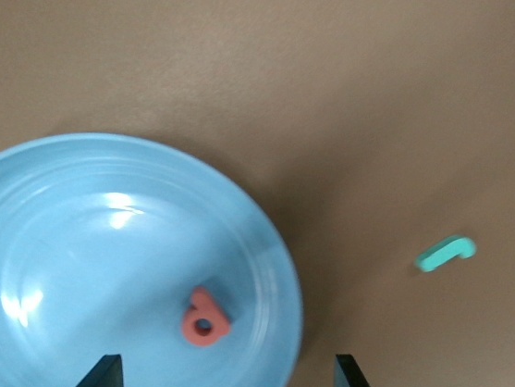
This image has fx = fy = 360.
Measure how far the blue plate near (64, 232) is from the gripper's fingertips. Answer in centimetres. Digits only.
11
The salmon-red letter near (203, 319): left or right of the hand?
left
how much further forward from the fingertips to the salmon-red letter near (203, 319)
Answer in centimetres. Digits only.
4
